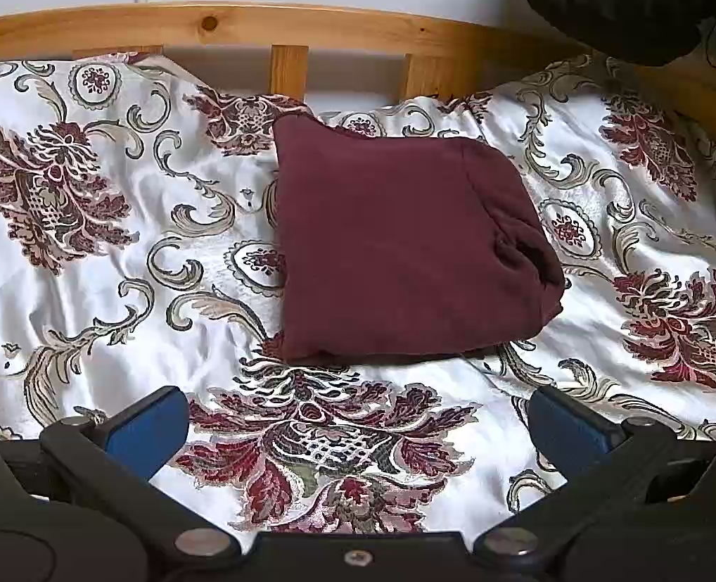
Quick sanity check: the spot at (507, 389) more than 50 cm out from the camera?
No.

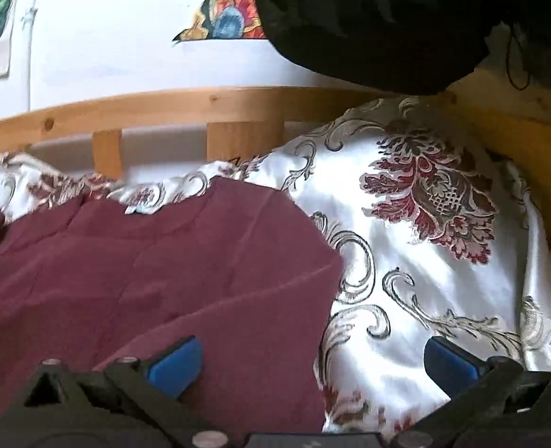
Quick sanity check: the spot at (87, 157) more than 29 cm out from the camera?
Yes.

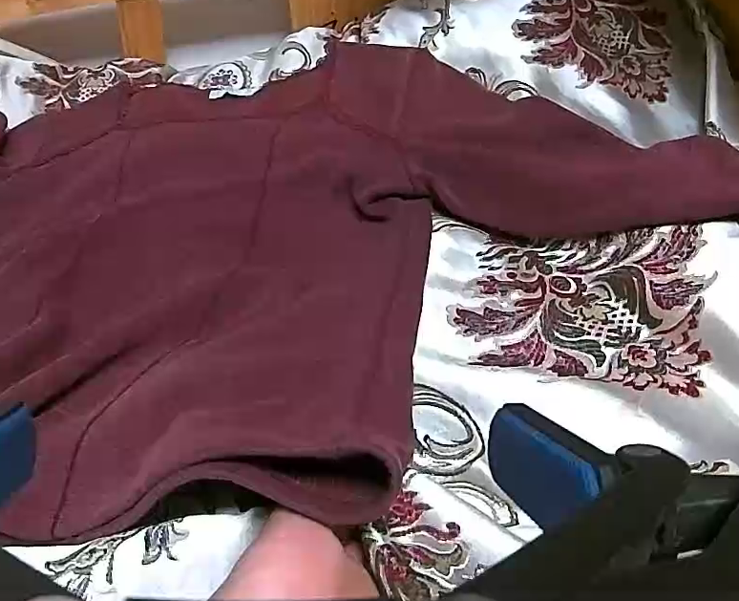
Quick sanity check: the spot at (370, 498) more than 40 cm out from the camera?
No.

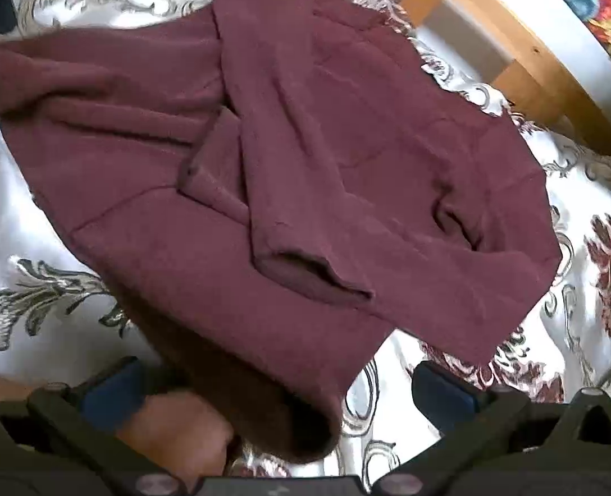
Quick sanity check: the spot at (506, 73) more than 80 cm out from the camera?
No.

